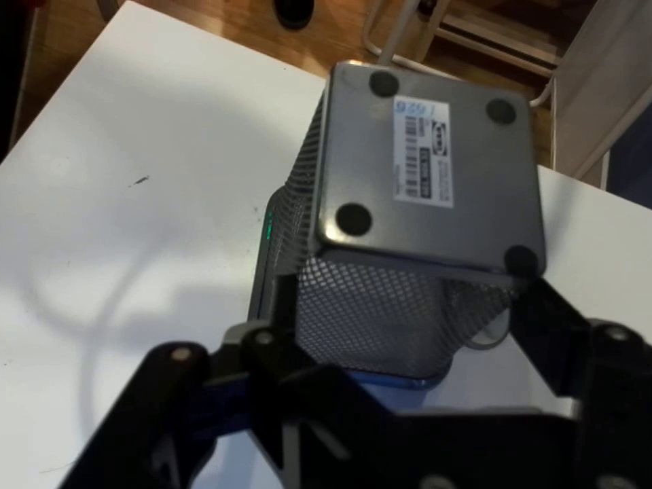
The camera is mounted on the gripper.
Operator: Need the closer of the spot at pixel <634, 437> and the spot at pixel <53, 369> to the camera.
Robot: The spot at pixel <634, 437>.
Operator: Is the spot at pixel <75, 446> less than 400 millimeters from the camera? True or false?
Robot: True.
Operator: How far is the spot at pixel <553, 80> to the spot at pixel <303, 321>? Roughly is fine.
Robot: Around 1270 millimeters.
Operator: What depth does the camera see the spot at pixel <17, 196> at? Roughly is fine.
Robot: Around 236 millimeters.
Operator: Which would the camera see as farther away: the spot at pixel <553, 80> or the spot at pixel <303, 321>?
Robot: The spot at pixel <553, 80>.
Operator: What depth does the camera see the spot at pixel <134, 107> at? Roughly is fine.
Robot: Around 266 millimeters.
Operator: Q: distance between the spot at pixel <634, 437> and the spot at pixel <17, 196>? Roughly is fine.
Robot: Around 257 millimeters.
